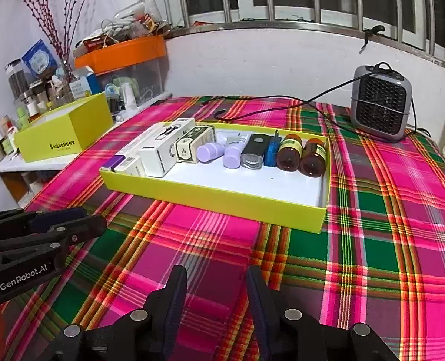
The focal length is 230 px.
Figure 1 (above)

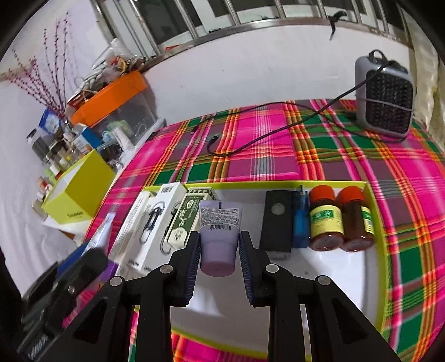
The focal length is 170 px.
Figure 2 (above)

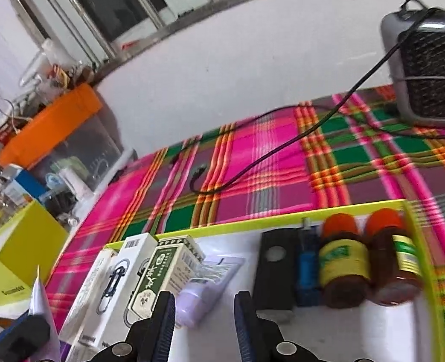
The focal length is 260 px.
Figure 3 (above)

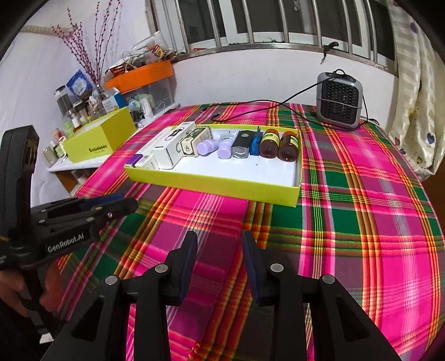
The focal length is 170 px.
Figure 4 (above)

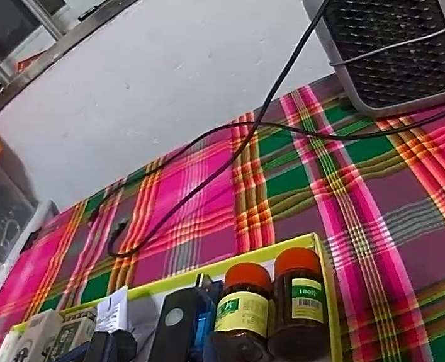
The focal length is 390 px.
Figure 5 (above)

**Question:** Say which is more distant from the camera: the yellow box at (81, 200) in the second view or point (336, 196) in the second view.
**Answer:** yellow box at (81, 200) in the second view

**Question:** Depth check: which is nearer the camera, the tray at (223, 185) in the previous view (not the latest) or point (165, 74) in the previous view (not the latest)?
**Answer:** tray at (223, 185) in the previous view (not the latest)

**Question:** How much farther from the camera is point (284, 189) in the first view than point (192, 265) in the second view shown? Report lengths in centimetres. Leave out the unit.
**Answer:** 17.2

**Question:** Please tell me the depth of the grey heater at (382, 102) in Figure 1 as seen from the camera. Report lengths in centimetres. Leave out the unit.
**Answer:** 32.7

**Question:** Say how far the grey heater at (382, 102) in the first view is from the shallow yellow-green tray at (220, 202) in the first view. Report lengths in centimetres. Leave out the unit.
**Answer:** 35.5

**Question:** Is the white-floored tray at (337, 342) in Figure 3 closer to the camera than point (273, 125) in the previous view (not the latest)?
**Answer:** Yes.

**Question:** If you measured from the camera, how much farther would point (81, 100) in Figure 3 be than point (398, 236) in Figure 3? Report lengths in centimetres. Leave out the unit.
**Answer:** 38.5

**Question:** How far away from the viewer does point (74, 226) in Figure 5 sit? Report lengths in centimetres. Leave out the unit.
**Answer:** 51.0

